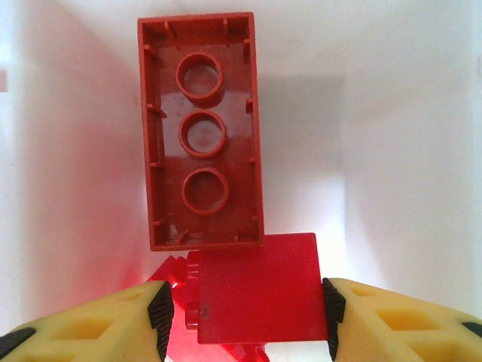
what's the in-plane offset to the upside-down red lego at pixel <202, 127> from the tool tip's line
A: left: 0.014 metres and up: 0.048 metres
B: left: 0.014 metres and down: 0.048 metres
A
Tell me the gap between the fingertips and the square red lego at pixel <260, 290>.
0.008 metres.
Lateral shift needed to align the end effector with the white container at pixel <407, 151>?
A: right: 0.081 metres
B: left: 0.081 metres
A
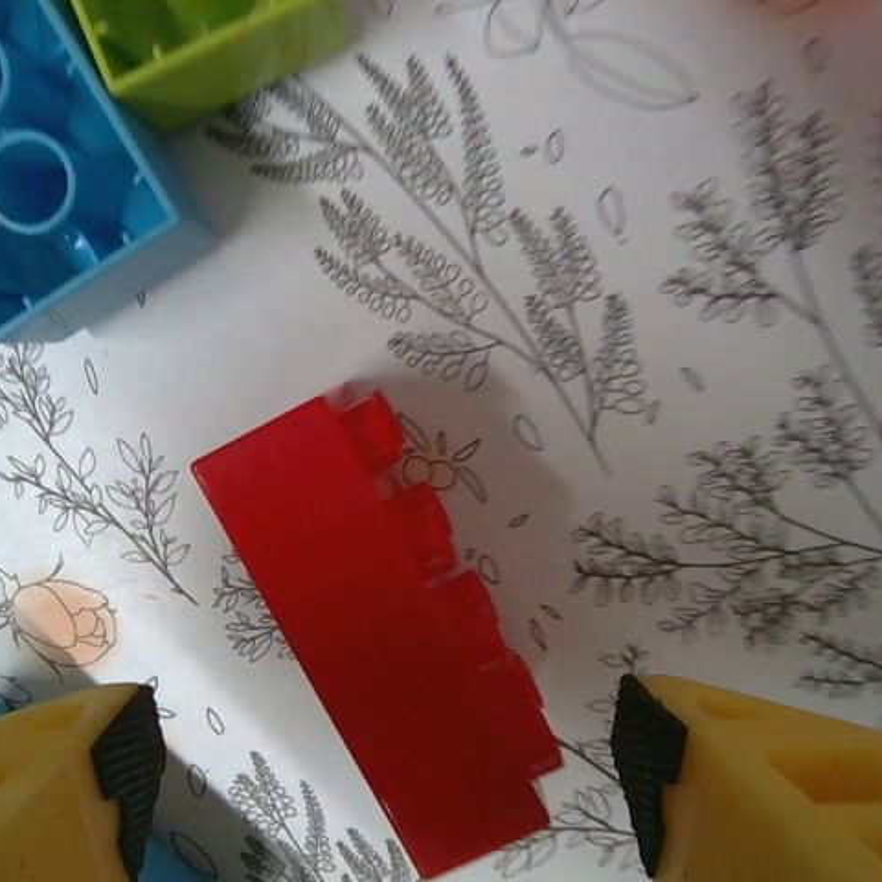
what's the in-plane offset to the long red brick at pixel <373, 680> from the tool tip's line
Left: 0.002 metres and up: 0.005 metres.
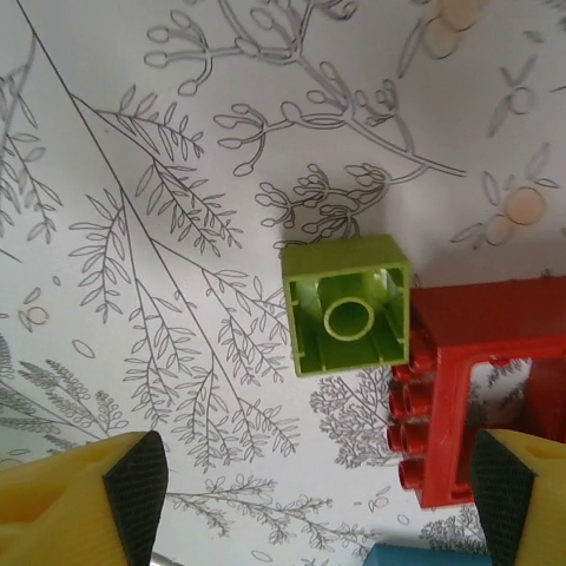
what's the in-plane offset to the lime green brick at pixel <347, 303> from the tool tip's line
Right: 0.008 metres and up: 0.011 metres.
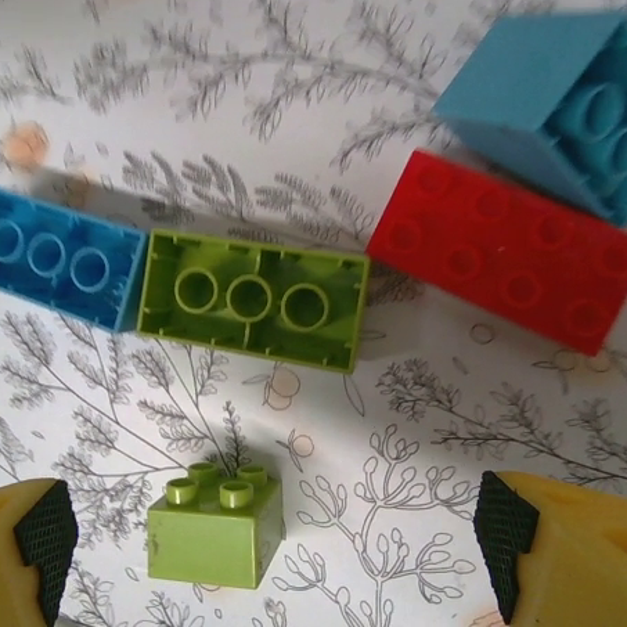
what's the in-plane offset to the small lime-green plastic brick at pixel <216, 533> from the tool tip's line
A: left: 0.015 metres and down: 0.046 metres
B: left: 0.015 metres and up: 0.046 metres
A
